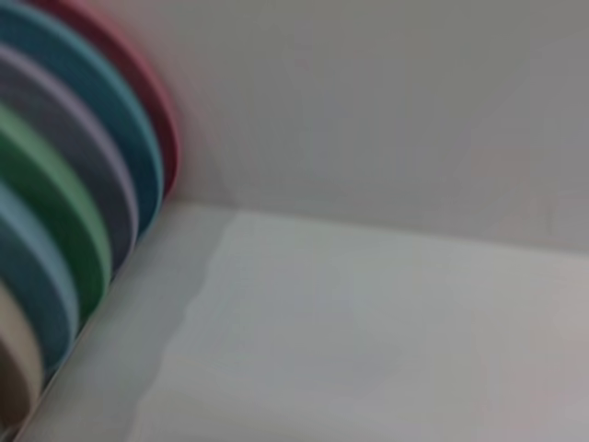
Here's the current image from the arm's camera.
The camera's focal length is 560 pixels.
Comparing the surface at (433, 424) with the surface at (162, 289), the object at greater depth is the surface at (162, 289).
The distance from the camera to the surface at (493, 88) is 330 mm.
The surface at (493, 88) lies at a distance from the surface at (157, 136) of about 215 mm.
The range from the camera to the surface at (157, 136) is 376 mm.
The estimated depth of the surface at (110, 93) from the camera is 332 mm.
The Euclidean distance from the surface at (362, 271) to the surface at (162, 289) measures 146 mm.
The distance between the camera and the surface at (362, 271) comes out to 405 mm.
Looking through the camera, the surface at (465, 313) is about 375 mm away.
